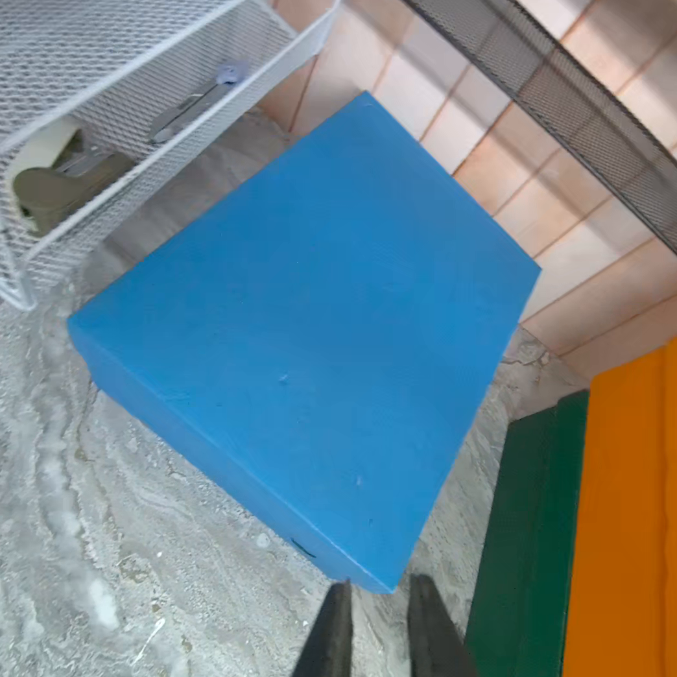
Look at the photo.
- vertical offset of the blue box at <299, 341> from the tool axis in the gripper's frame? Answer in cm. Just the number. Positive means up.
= -4.5
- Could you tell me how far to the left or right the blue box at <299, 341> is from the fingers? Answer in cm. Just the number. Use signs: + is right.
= -5.7
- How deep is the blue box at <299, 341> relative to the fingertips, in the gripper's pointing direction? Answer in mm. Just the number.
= 211
